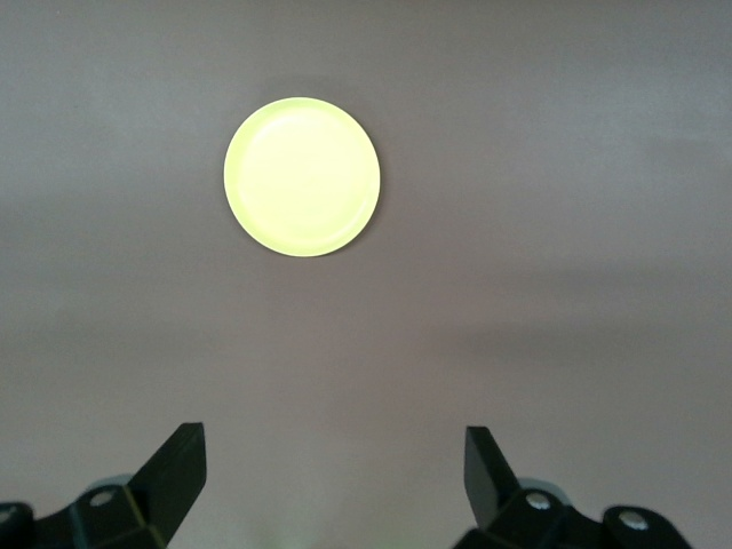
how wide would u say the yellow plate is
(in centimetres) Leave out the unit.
18.5
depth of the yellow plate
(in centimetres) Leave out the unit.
53.6
